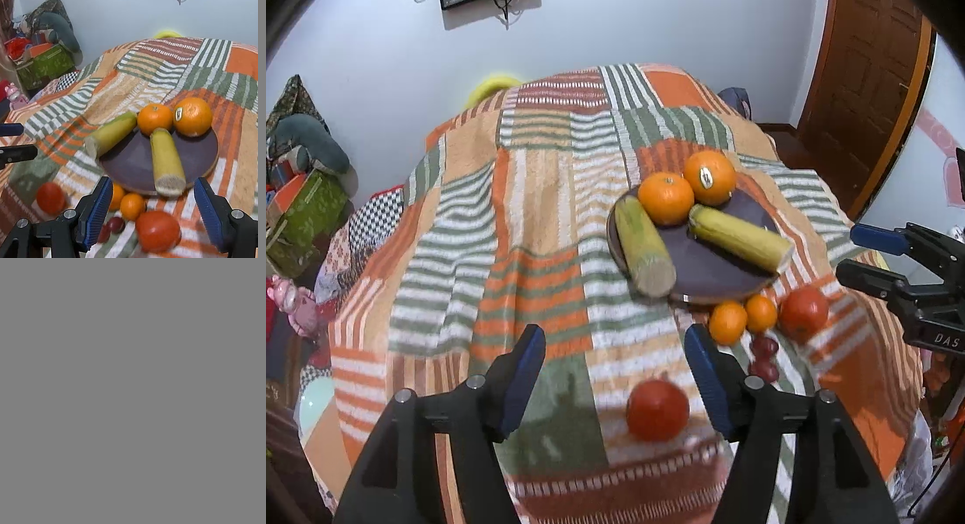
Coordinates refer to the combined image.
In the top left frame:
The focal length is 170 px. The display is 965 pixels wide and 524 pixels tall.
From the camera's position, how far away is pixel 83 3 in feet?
3.833

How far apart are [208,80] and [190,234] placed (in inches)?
13.83

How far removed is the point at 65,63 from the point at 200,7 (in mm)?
1277

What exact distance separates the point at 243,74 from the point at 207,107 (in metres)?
0.240

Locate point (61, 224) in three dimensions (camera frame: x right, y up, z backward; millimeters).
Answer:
(-33, -43, -66)

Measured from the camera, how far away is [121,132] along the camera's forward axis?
278mm

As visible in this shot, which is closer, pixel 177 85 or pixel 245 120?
pixel 245 120

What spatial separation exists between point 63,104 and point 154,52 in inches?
12.56

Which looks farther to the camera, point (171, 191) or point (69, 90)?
point (69, 90)

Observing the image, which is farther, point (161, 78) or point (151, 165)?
point (161, 78)

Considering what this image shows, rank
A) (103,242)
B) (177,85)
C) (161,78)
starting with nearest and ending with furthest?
(103,242) < (177,85) < (161,78)

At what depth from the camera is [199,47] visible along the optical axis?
493 millimetres

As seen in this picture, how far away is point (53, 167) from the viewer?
0.976 feet

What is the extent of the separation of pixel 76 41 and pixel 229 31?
1.301m

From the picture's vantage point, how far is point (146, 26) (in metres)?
1.155

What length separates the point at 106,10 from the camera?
1.163 m

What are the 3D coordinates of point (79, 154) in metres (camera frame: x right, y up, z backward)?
(-0.091, -0.046, -0.297)

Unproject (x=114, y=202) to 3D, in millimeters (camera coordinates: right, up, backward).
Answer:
(-20, -93, -202)

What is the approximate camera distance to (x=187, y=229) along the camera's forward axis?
0.167 meters

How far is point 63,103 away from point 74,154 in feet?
0.727

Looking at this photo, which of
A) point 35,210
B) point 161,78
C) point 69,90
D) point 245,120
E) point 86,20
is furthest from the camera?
point 86,20

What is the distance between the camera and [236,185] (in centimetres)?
18.0

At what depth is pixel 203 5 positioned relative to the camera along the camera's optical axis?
2.844 ft
